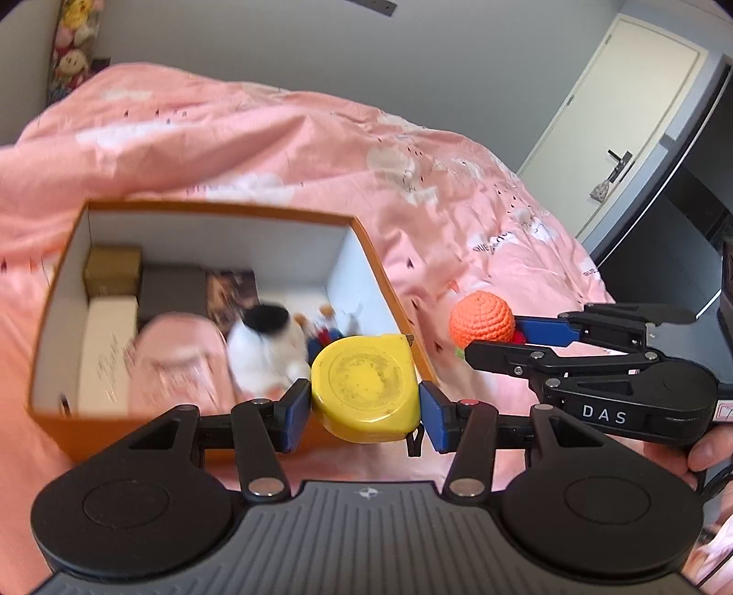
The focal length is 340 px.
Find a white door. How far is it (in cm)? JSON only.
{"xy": [614, 114], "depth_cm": 156.0}
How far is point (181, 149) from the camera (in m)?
0.39
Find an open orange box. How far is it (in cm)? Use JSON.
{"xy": [352, 276], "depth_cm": 37.7}
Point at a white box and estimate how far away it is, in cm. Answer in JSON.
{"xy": [103, 347], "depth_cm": 23.7}
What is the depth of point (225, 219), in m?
0.31
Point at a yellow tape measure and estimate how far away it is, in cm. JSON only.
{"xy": [365, 388], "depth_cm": 14.0}
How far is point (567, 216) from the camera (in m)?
2.00
